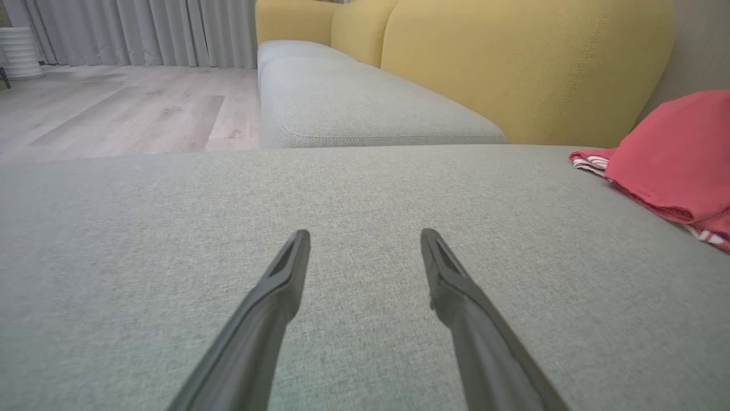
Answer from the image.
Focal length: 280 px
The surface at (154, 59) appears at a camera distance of 280.6 cm.
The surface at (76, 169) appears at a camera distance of 25.9 cm.
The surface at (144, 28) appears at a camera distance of 264.7 cm.
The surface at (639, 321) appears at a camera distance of 16.1 cm.
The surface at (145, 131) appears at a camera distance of 131.0 cm.
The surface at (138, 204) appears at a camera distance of 21.0 cm.
